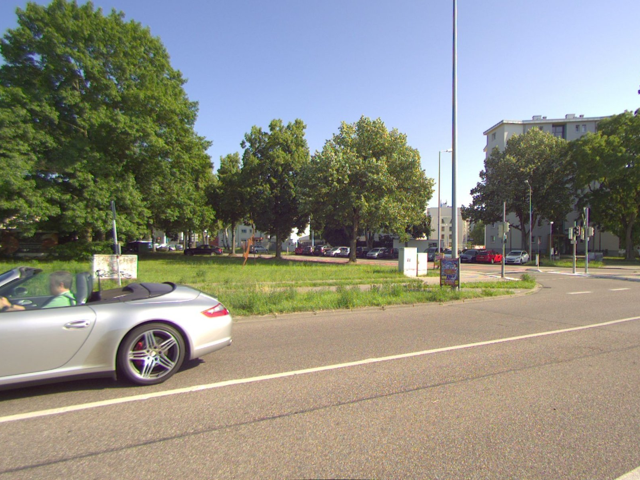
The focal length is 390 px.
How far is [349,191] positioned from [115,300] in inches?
969

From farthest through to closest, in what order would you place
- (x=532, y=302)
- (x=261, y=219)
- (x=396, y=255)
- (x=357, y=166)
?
1. (x=261, y=219)
2. (x=357, y=166)
3. (x=396, y=255)
4. (x=532, y=302)

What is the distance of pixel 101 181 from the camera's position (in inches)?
1186

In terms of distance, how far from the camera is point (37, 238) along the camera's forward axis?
40.8m

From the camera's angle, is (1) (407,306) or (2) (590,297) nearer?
(1) (407,306)

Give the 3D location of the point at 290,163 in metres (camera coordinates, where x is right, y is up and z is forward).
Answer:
(-2.80, 7.03, 37.68)

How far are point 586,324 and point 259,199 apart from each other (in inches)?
1219

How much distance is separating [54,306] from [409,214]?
29.0 metres

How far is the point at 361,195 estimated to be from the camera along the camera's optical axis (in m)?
27.6

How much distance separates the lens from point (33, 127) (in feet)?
105

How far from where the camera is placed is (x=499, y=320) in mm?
8248

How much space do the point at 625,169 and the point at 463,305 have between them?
5014cm

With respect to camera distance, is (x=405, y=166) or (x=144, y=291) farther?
(x=405, y=166)

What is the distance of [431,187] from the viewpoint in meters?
33.2

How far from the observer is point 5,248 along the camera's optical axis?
38648 millimetres

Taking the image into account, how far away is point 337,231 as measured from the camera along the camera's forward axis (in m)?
77.0

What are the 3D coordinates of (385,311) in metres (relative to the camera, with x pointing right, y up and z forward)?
(1.57, -1.64, 9.37)

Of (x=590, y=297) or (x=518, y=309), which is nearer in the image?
(x=518, y=309)

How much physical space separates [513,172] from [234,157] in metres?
37.2

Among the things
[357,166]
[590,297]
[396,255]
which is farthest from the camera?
[357,166]

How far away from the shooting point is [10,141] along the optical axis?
1150 inches

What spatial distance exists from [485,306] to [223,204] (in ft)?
111

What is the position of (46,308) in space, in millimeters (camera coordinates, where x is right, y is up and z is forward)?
(-2755, -663, 4108)
